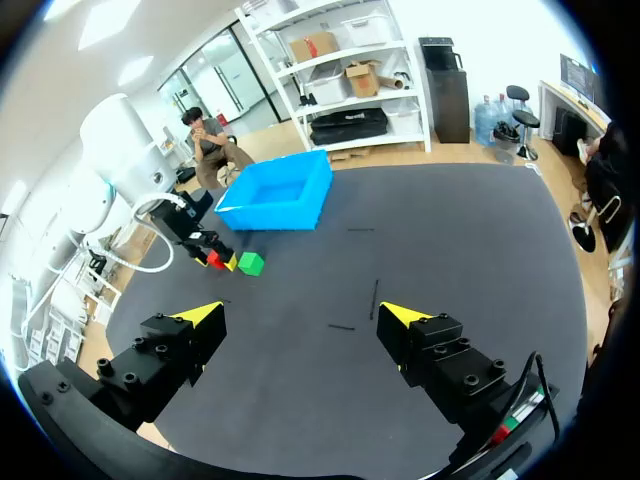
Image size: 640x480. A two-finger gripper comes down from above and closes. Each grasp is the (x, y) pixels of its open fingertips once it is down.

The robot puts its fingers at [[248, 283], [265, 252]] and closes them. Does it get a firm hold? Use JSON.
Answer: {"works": true}

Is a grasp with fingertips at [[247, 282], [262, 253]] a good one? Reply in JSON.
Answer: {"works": true}

